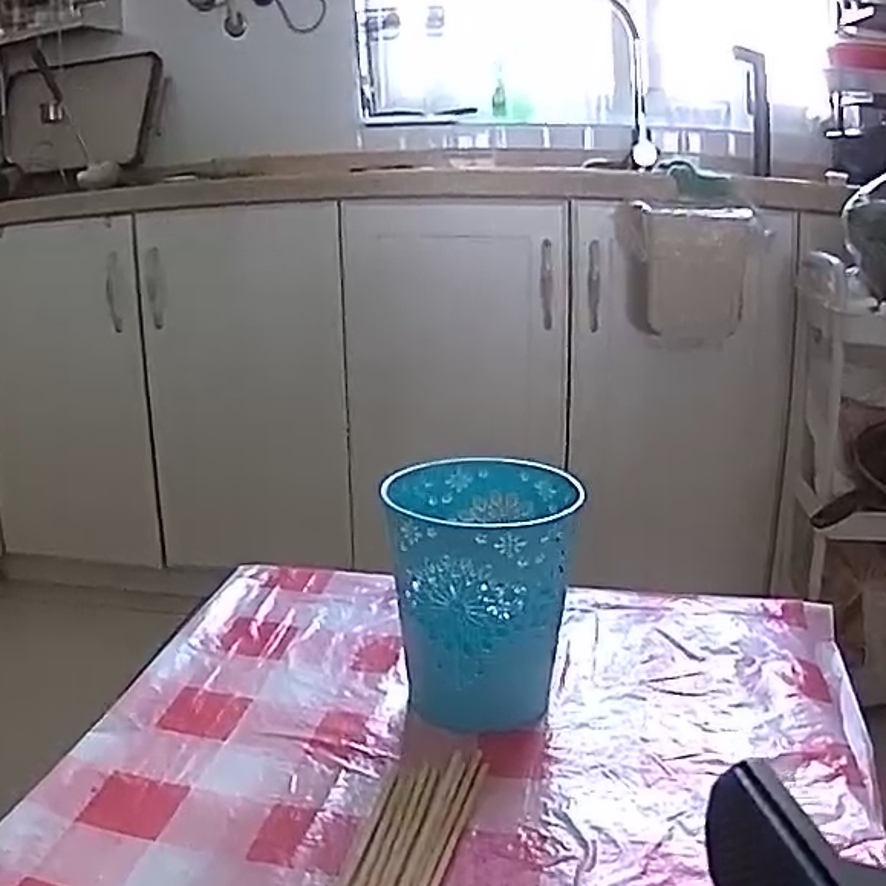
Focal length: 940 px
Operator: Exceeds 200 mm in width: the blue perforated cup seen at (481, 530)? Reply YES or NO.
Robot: NO.
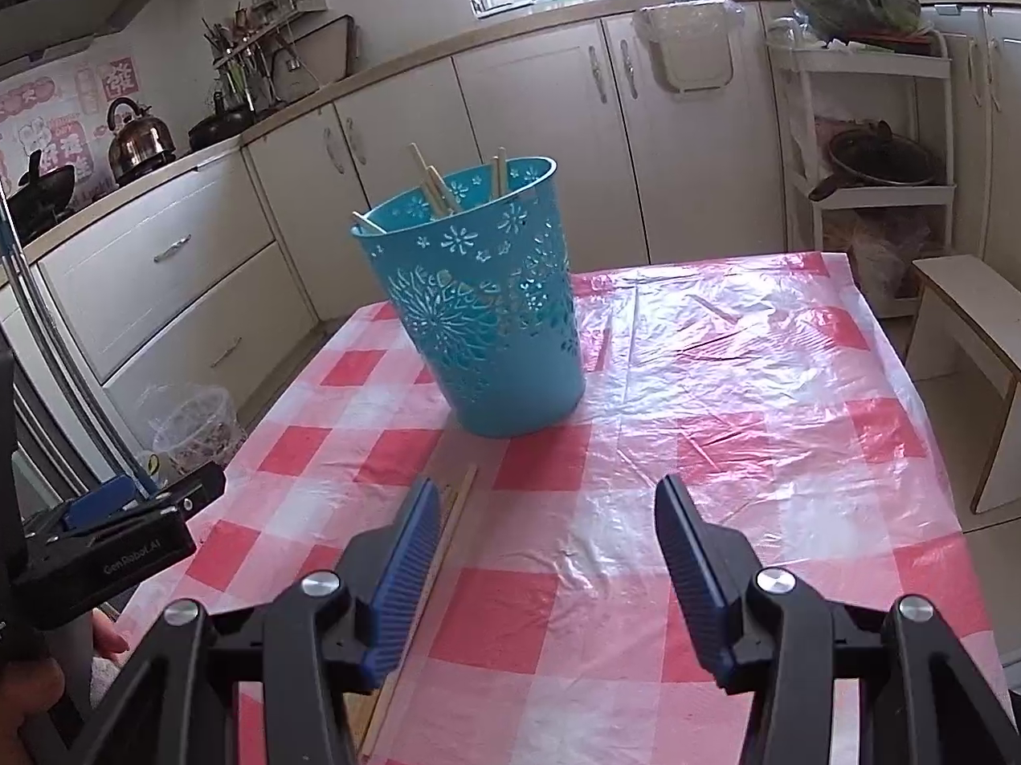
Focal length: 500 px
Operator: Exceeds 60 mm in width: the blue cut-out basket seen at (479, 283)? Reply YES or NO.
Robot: YES.
